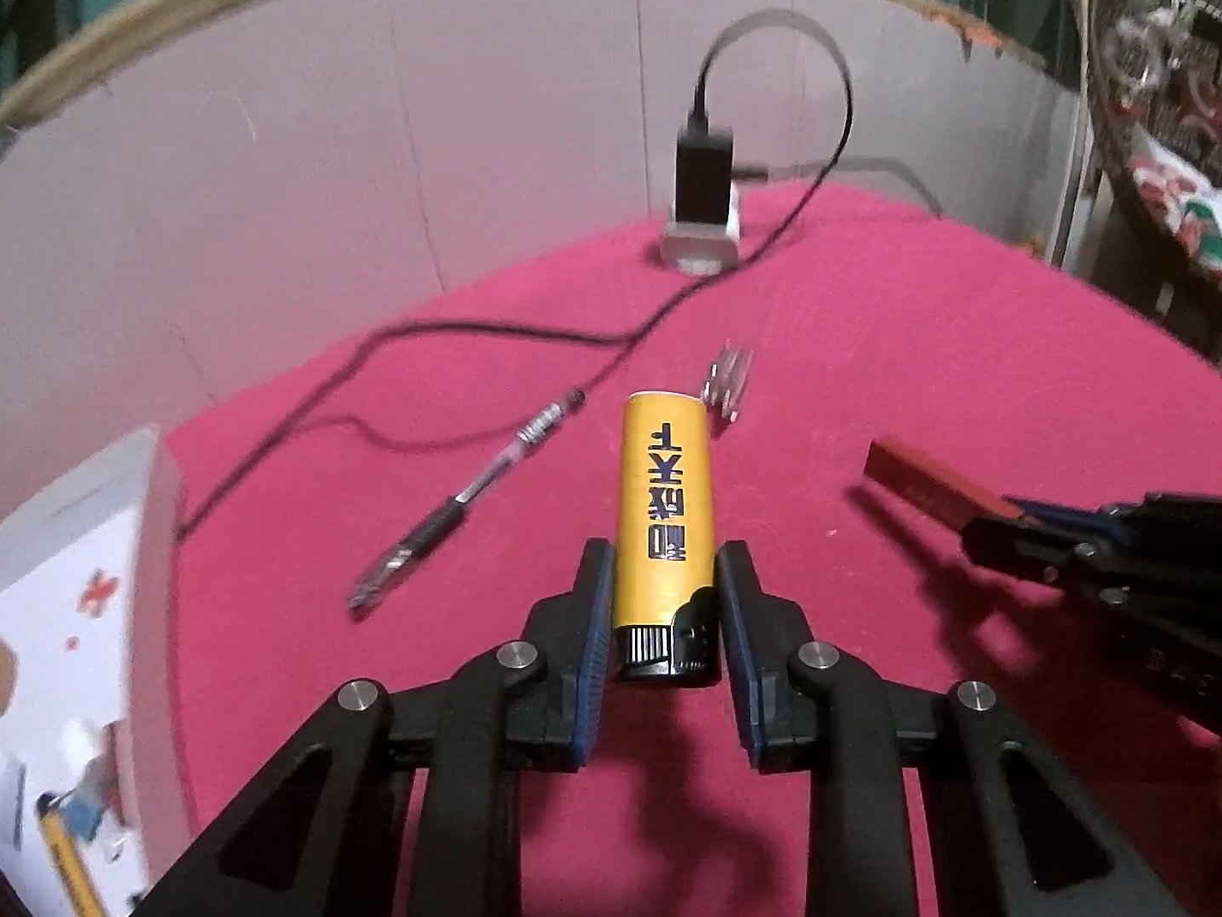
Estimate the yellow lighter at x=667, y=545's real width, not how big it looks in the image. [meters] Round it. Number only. 0.02
